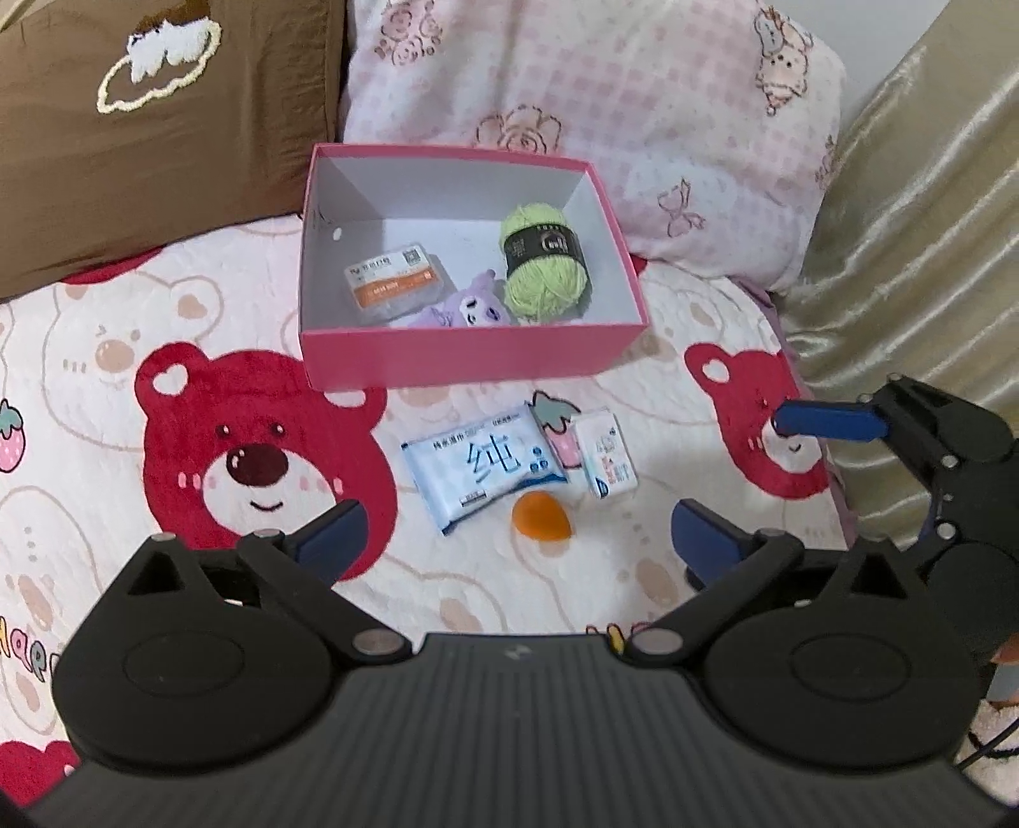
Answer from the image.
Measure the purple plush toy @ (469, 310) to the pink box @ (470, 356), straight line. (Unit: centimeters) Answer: Somewhere around 6.3 cm.
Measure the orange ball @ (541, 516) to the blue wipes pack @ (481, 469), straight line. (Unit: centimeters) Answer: Somewhere around 6.3 cm.
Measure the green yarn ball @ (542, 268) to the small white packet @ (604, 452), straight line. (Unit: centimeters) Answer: Somewhere around 18.1 cm.
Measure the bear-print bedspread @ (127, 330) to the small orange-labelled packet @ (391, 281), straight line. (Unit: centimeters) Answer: Somewhere around 27.9 cm.
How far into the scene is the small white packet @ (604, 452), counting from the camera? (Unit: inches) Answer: That's 17.0 in.
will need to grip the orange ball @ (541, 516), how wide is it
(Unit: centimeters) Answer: Close to 4.4 cm.
